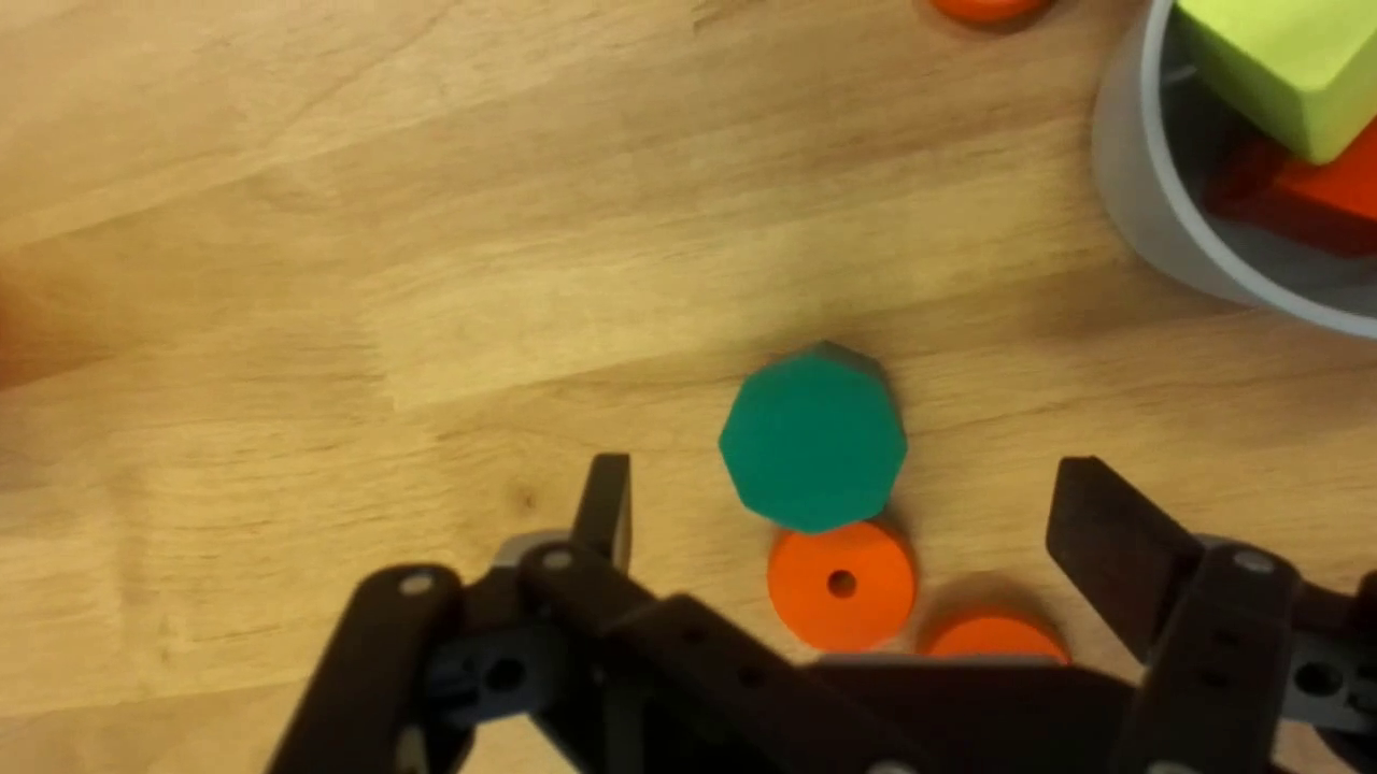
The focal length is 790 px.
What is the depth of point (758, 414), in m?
0.166
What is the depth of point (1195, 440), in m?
0.185
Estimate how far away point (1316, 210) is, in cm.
14.7
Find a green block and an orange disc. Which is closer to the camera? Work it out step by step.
Green block: pixel (814, 444), depth ≈ 16.5 cm
Orange disc: pixel (843, 573), depth ≈ 20.1 cm
Depths: 16.5 < 20.1
Closer: green block
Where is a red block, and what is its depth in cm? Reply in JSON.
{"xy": [1303, 200], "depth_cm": 14.5}
